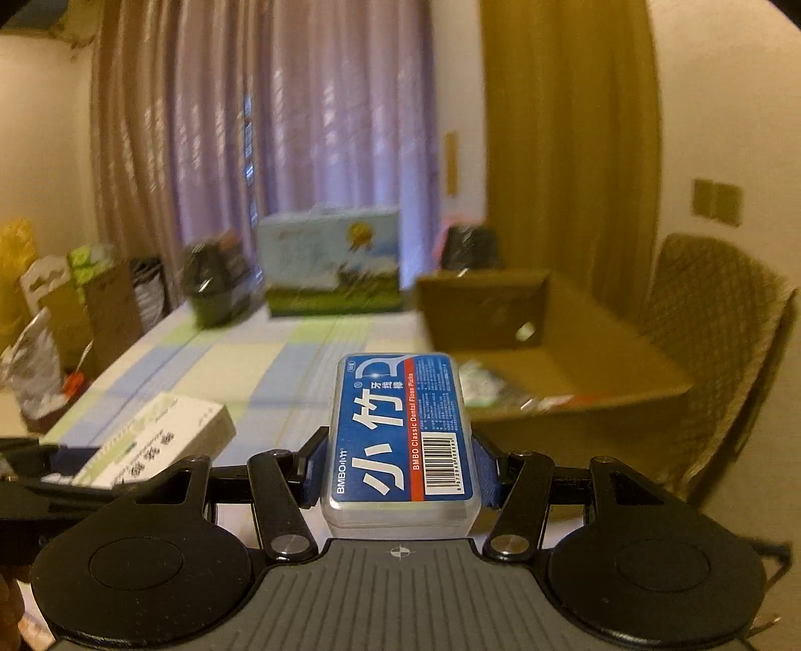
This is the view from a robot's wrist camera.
breadth of the blue label - 4 centimeters
measured depth of the brown cardboard box at (x=635, y=380) - 33 centimeters
